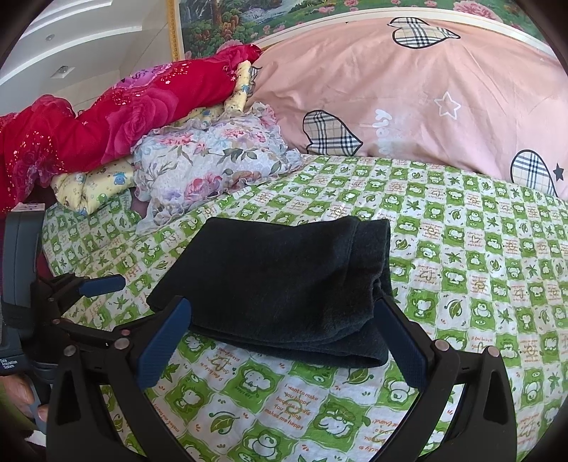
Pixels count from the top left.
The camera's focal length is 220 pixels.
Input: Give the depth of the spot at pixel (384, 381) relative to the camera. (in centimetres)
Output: I'd estimate 13.7 cm.
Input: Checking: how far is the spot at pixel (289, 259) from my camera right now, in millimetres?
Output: 196 mm.
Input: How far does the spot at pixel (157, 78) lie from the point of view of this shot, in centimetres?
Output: Close to 39.8 cm.
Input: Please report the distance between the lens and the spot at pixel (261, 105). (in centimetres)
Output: Maybe 57.7 cm.
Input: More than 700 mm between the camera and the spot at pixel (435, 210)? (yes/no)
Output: No.
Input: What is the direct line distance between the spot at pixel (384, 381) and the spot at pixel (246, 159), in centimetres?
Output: Somewhere around 51.1 cm.
